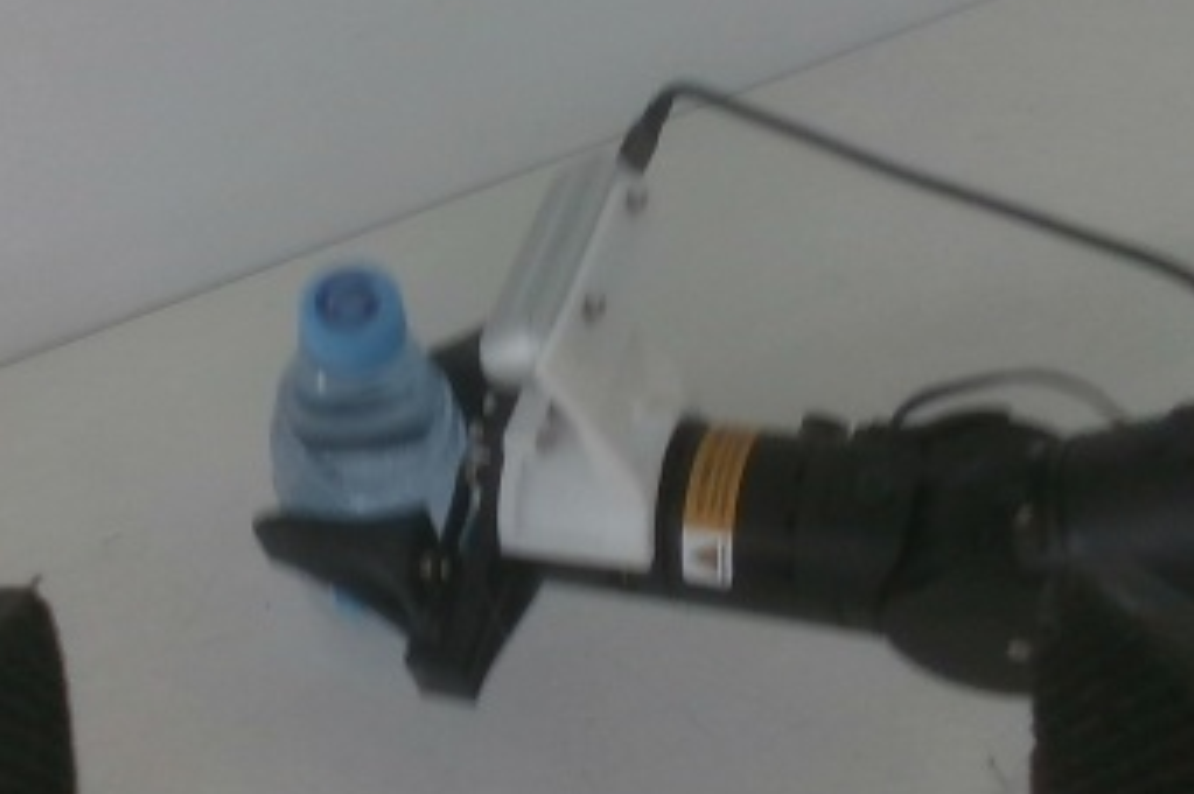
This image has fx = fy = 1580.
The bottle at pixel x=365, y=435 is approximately five centimetres in width.
